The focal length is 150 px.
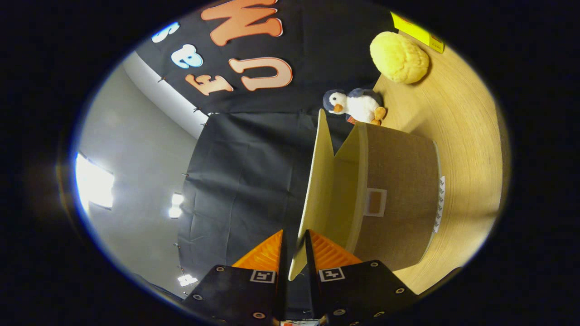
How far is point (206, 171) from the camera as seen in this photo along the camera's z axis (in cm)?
107.3

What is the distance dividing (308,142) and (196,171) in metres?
0.973

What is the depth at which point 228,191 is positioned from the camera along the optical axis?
3.248 ft

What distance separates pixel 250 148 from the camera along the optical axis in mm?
1065

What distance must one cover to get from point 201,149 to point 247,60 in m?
0.983

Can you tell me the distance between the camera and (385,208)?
0.156 m

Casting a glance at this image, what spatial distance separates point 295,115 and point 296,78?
15.50 inches

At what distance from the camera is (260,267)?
6.8 cm

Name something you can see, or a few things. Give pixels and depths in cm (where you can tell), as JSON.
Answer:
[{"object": "small plush penguin", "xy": [356, 106], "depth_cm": 42.5}, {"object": "brown fabric storage box", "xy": [399, 194], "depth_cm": 16.0}, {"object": "yellow round plush", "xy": [399, 56]}, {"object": "wooden table", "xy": [458, 135]}]

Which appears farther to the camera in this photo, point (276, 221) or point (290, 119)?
point (290, 119)

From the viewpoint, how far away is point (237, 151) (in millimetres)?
1077

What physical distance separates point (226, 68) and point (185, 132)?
249.1 cm

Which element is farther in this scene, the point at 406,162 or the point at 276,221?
the point at 276,221

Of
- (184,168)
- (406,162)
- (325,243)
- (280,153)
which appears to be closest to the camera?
(325,243)

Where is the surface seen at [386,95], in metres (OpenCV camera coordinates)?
(0.313, -0.288, 0.375)

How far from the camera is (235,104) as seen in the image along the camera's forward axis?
3.321ft

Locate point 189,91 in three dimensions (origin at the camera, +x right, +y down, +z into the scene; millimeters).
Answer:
(-845, -714, 800)

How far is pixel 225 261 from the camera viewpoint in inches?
32.07
